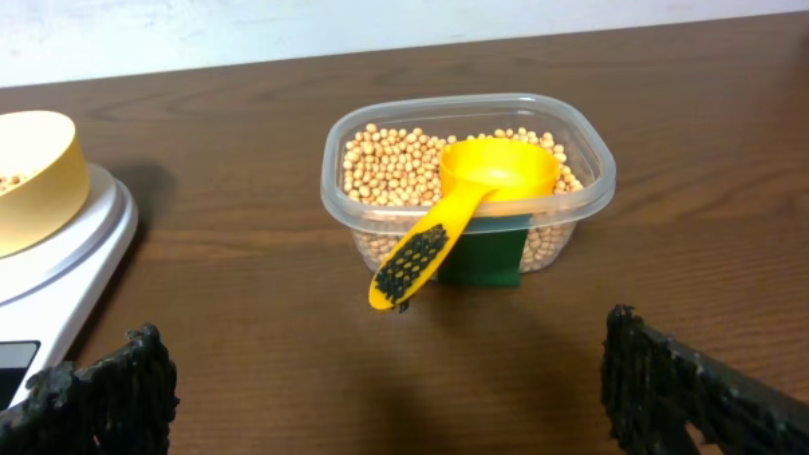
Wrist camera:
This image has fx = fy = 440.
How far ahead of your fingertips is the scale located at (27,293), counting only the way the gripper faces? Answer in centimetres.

About 14.1 centimetres

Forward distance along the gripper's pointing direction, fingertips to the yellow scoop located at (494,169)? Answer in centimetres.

About 17.7 centimetres

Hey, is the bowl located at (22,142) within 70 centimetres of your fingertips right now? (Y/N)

Y

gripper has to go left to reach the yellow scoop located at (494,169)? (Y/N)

N

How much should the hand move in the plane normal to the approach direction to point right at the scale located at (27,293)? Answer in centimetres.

21.0 centimetres to the left, 8.0 centimetres down

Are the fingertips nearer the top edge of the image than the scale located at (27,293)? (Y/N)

N

